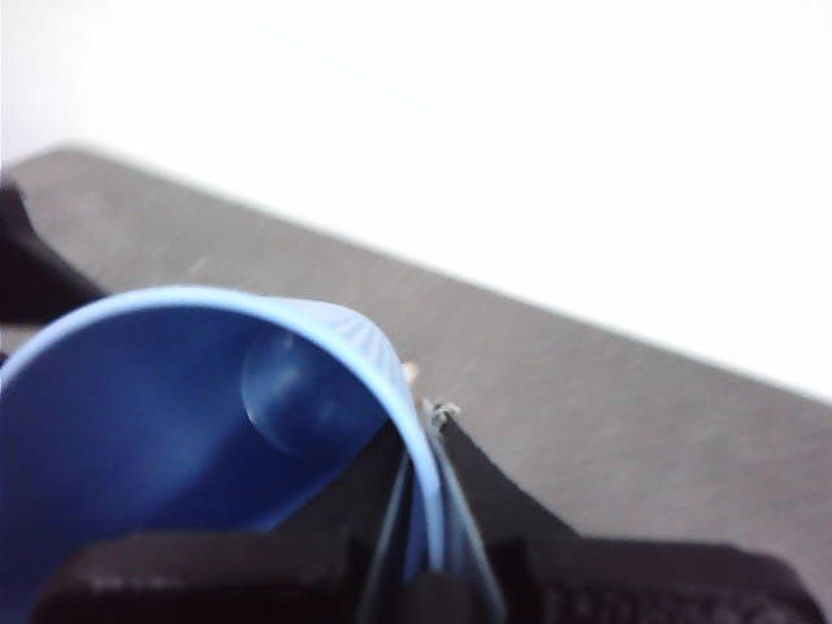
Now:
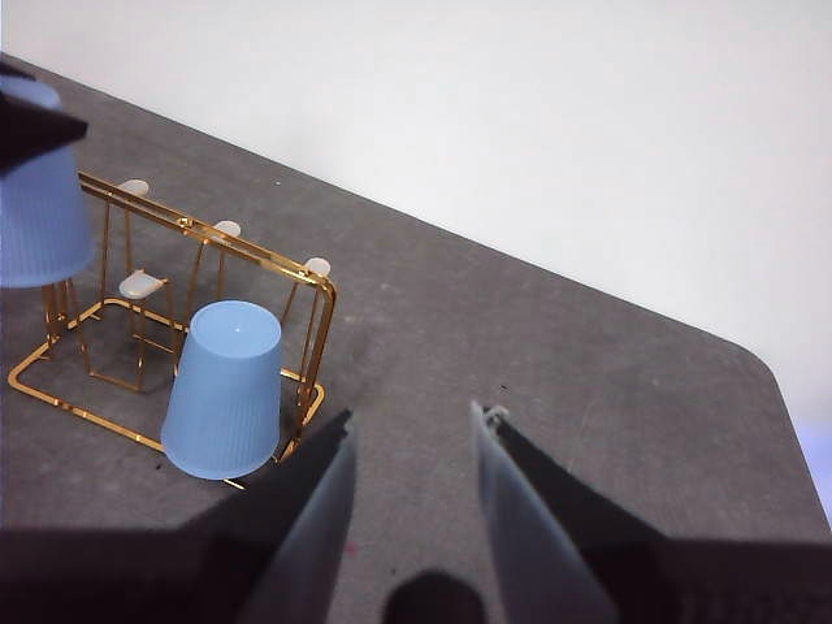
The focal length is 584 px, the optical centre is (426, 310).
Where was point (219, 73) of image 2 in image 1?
[321, 179]
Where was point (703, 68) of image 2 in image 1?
[769, 147]
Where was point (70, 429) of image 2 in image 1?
hidden
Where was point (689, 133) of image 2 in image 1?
[761, 206]
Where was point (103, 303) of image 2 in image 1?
hidden
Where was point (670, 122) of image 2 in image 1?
[740, 197]
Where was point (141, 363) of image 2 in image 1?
hidden
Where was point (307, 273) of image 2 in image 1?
hidden
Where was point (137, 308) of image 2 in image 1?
hidden
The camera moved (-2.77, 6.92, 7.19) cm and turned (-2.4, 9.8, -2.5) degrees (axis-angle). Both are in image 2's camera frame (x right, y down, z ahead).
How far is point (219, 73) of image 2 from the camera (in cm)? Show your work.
Match in image 1: (321, 179)
Lens distortion: small
With the camera's turn undone = (321, 179) rotated by (2.4, -9.8, 2.5) degrees = (219, 139)
Shift in y = 139 - 73 = 66 px
Pixels from centre = 139 - 310 = -171 px
Depth = (focal length * move down - pixels from centre * move ahead) / shift = (584 * 6.92 - (-171) * 7.19) / 66 = (4041.28 - (-1229.49)) / 66 = 5270.77 / 66 = 79.9 cm
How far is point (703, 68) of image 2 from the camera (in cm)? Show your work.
Match in image 1: (769, 147)
Lens distortion: small
With the camera's turn undone = (769, 147) rotated by (2.4, -9.8, 2.5) degrees = (655, 147)
Shift in y = 147 - 68 = 79 px
Pixels from centre = 147 - 310 = -163 px
Depth = (focal length * move down - pixels from centre * move ahead) / shift = (584 * 6.92 - (-163) * 7.19) / 79 = (4041.28 - (-1171.97)) / 79 = 5213.25 / 79 = 66.0 cm
